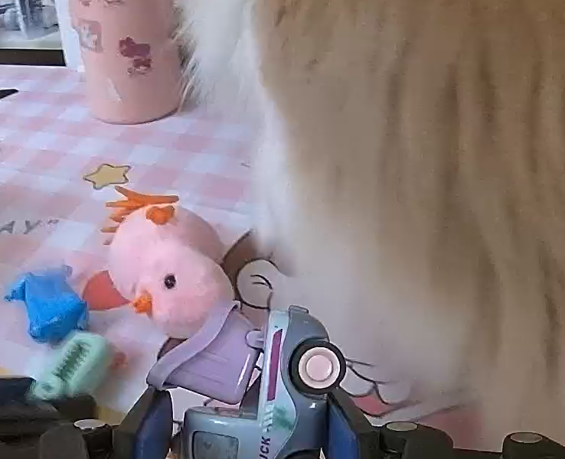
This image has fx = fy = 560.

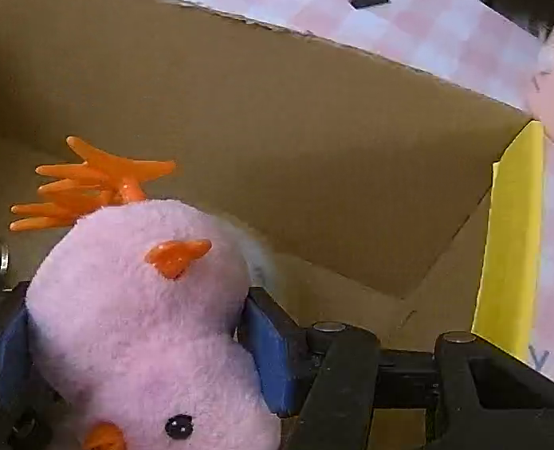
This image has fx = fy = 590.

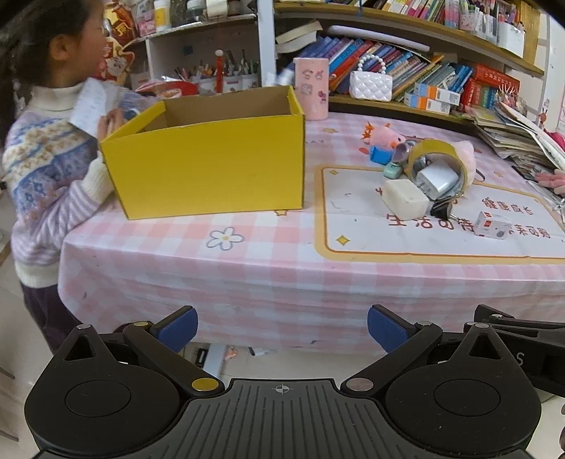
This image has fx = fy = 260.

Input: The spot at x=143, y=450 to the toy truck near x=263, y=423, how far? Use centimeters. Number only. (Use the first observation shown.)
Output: 2.8
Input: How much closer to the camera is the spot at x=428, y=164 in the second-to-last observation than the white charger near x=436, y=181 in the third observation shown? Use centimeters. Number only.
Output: 12.3
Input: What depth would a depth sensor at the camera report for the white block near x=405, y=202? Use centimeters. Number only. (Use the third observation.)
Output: 28.3
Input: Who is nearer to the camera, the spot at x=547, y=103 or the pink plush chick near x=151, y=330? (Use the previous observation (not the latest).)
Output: pink plush chick near x=151, y=330
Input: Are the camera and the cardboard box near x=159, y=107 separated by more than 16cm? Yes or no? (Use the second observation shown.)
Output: Yes
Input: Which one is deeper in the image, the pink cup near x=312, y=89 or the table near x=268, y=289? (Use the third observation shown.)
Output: pink cup
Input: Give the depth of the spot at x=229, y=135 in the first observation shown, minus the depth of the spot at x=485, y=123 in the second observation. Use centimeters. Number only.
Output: 27.8
